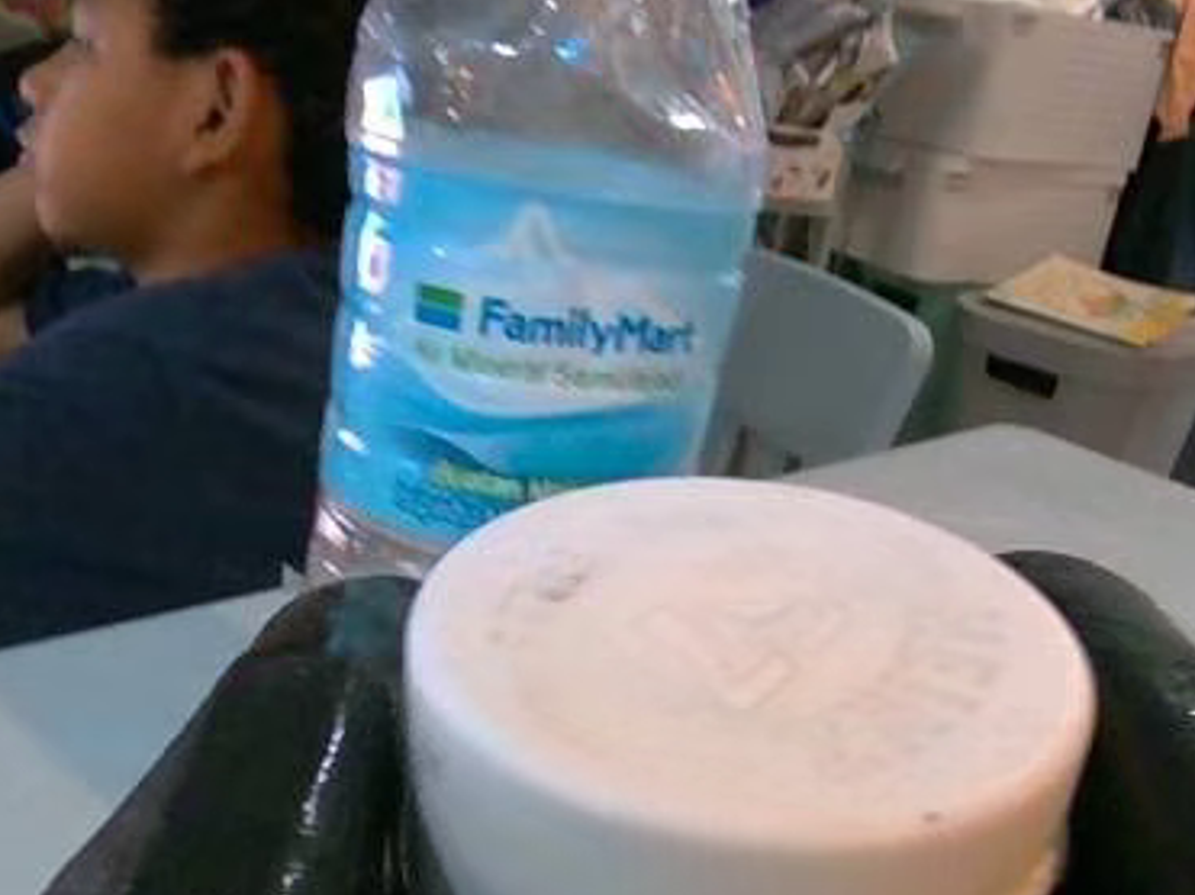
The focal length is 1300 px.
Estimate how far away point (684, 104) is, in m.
0.170
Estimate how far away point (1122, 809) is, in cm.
6.6
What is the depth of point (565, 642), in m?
0.071
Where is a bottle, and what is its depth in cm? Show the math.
Location: (555, 133)
Opposite edges: (352, 166), (757, 200)
Size in pixels = sqrt((757 - 352)^2 + (200 - 166)^2) = 406 px
Real size ≈ 5.6 cm
Depth = focal length * real size / size in pixels = 1300 * 5.6 / 406 = 17.9 cm
